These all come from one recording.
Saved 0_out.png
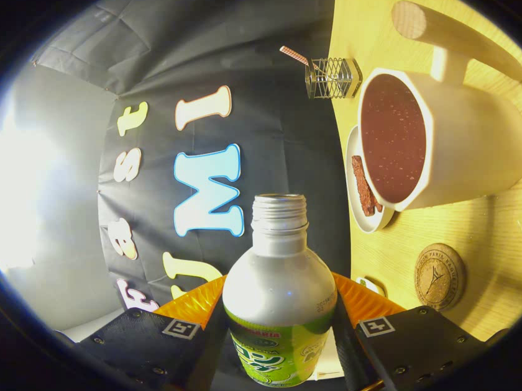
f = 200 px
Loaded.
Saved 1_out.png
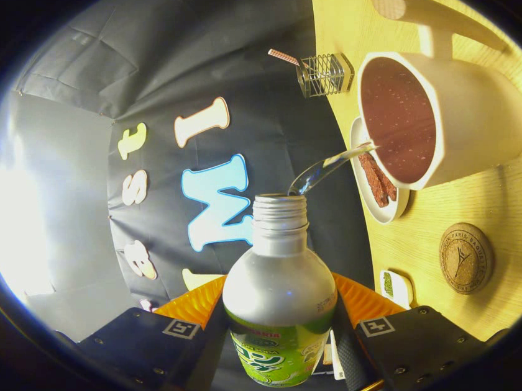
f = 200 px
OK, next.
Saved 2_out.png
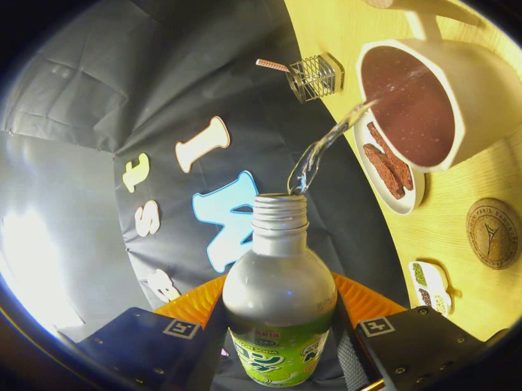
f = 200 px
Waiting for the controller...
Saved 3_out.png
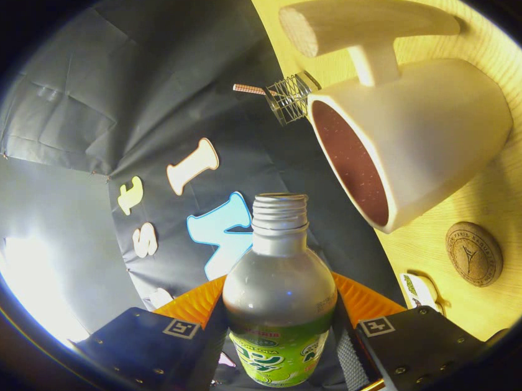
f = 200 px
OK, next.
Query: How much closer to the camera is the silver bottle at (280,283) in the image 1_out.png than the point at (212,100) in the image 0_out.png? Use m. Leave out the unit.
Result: 0.619
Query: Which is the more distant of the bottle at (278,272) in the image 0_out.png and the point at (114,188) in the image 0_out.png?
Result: point at (114,188) in the image 0_out.png
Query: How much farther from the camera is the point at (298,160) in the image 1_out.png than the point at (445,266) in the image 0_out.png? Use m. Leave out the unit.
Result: 0.503
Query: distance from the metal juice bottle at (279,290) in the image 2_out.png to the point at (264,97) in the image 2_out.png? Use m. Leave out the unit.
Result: 0.757
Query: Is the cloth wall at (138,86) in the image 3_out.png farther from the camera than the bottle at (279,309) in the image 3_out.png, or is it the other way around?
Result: cloth wall
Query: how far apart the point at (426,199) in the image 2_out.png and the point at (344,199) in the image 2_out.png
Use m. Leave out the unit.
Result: 0.359
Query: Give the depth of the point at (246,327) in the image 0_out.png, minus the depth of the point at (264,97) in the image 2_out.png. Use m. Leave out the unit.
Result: -0.592
